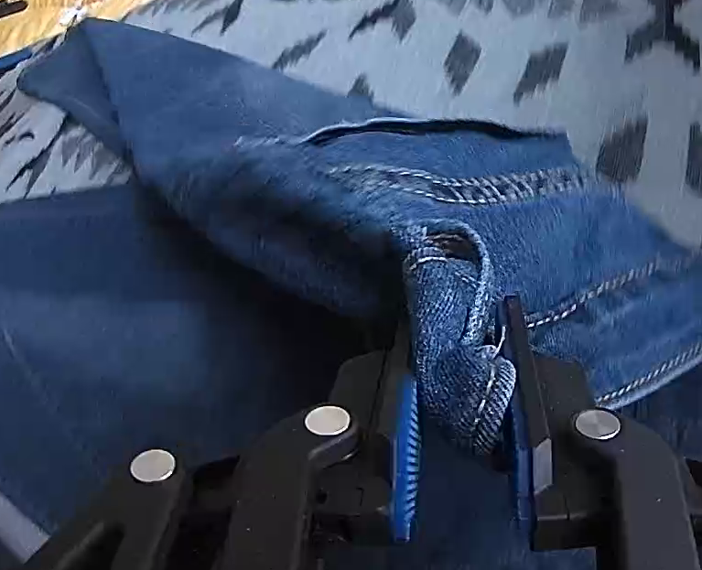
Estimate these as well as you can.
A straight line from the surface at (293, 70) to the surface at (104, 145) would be 19.5cm long.
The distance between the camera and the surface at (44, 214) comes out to 46.2cm.
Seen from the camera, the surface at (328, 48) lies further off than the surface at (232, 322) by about 14.0cm.
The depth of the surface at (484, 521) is 22.2cm.
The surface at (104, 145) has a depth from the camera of 48.9cm.
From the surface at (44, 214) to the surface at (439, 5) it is 40.3cm.
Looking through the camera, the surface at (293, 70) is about 45.8cm away.
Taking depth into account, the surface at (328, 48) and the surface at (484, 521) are 39.6cm apart.
